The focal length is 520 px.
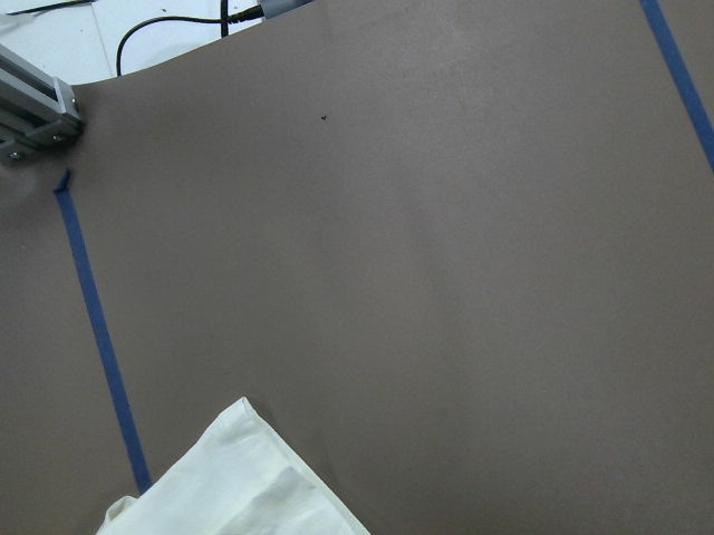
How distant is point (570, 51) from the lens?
323 mm

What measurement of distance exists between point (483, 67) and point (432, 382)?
0.661ft

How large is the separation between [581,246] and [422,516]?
187 mm

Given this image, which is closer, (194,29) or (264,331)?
(264,331)

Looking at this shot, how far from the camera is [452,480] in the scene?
306mm

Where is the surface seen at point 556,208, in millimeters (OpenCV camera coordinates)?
(121, -35, 315)

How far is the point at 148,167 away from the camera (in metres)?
0.349

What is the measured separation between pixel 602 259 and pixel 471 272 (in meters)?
0.078

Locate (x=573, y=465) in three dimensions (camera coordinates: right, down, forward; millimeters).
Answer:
(125, 116, 300)

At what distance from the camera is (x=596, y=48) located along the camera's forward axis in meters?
0.322

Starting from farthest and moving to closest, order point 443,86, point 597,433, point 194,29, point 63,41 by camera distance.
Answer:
point 63,41
point 194,29
point 443,86
point 597,433

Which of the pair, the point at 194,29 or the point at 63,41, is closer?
the point at 194,29

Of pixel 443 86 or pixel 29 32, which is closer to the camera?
pixel 443 86

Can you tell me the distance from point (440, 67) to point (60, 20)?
38.3 centimetres

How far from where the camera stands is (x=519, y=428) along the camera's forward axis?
30.5 cm

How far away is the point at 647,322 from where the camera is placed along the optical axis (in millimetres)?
303

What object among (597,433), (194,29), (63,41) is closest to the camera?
(597,433)

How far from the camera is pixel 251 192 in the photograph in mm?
339

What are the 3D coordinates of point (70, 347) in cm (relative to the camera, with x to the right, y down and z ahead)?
(-19.1, 5.4, 34.2)

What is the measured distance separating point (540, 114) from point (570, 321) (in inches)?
5.10

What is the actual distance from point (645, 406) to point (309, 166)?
249mm

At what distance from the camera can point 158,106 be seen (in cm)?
35.2

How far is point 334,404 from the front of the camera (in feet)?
1.045
